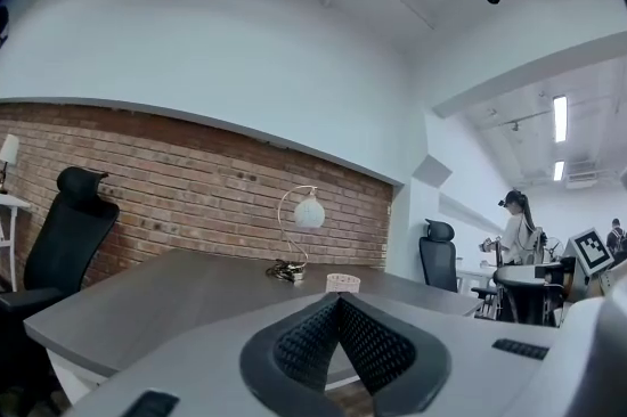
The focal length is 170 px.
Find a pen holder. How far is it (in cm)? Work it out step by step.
Pixel: (342, 281)
Endpoints: (326, 282), (359, 284)
Size in the image = √((359 - 326)² + (284 - 282)²) = 33 px
Physical size ≈ 8.3 cm
Distance = focal length · physical size / size in the image = 170 · 8.3 / 33 = 42.8 cm
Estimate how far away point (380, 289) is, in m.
0.70
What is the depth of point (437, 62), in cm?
128.9
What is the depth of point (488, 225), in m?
2.45
